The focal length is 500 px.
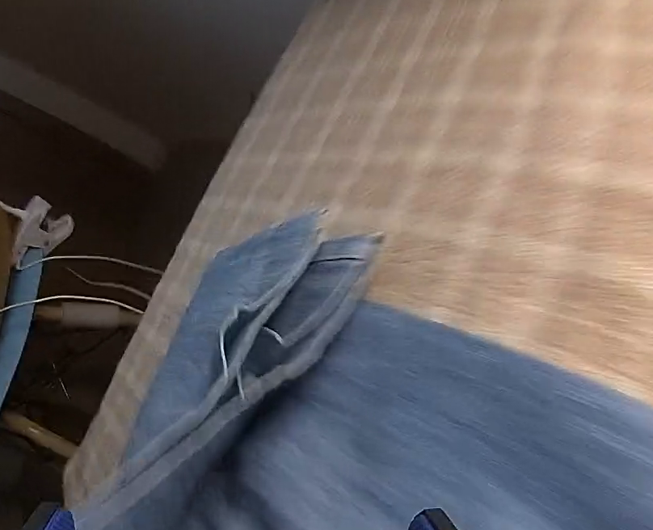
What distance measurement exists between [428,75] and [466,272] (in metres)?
0.133

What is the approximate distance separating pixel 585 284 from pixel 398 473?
0.326ft

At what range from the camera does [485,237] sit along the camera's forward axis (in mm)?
202

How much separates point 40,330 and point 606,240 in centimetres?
83.3

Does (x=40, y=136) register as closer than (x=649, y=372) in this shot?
No

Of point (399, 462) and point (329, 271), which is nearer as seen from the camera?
point (399, 462)

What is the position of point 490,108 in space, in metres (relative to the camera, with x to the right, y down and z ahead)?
(0.082, -0.078, 0.228)

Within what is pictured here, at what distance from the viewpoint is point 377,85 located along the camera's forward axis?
0.303 m

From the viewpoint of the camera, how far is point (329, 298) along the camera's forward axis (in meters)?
0.235

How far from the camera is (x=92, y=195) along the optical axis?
1.299 m

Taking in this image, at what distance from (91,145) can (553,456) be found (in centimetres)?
140.3

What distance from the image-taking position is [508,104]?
0.221 meters

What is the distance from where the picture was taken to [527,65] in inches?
8.69

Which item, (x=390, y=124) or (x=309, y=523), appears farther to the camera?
(x=390, y=124)

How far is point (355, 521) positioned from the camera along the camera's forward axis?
0.172 meters

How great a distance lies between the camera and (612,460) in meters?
0.126

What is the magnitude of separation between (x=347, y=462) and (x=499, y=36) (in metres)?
0.230

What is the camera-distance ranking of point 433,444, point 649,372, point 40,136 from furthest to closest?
point 40,136, point 433,444, point 649,372

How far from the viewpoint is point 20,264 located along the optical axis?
0.579 m

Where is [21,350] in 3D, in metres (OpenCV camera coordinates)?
(-0.380, 0.096, 0.533)

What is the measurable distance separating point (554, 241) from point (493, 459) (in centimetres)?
8.4

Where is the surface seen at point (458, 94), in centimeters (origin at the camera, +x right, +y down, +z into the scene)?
(7.1, -9.1, 24.7)

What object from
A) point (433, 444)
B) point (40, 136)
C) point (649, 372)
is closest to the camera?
point (649, 372)
